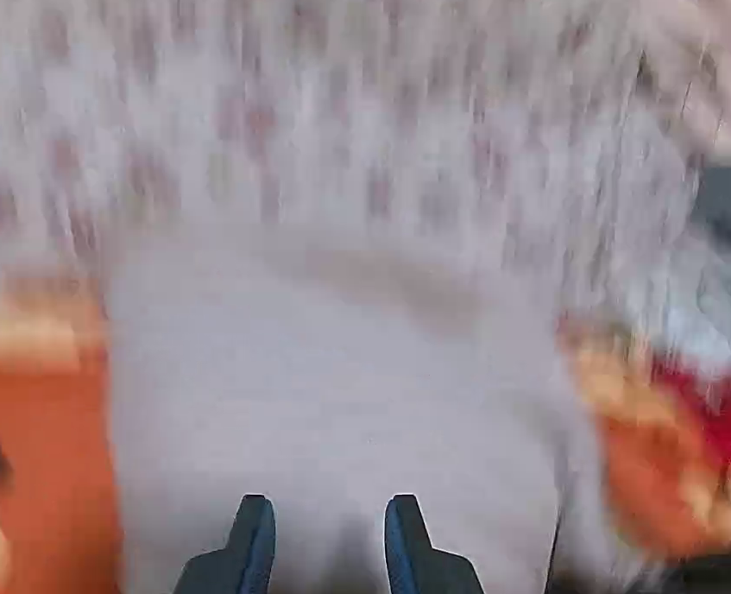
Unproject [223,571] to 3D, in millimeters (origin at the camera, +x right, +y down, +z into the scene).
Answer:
(-23, 45, 77)

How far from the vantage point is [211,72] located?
40.8cm

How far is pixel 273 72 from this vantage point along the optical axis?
1.444 ft

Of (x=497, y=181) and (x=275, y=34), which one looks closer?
(x=275, y=34)

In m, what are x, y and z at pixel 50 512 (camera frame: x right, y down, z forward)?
(-0.132, 0.086, 0.181)

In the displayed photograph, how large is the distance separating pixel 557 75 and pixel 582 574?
57.1 cm

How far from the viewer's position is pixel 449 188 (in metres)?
0.506

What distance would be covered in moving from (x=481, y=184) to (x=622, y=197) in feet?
0.802

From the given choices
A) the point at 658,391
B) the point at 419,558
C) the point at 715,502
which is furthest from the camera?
the point at 658,391

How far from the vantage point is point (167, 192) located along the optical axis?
1.220ft

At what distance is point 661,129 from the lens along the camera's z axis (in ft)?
2.287

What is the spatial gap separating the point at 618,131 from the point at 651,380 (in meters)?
0.374

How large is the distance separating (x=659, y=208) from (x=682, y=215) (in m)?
0.106

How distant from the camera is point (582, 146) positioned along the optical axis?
2.034 ft

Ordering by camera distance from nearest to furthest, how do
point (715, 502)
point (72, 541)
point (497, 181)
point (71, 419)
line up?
point (72, 541)
point (71, 419)
point (715, 502)
point (497, 181)

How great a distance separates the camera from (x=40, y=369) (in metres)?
0.279

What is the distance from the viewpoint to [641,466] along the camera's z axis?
1.135 feet

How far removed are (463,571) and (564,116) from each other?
25.12 inches

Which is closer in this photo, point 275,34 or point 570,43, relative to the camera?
point 275,34

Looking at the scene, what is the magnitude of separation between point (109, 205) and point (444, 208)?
0.971 ft

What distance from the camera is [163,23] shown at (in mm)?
383

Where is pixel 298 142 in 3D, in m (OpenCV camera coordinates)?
(-0.055, -0.131, 0.436)
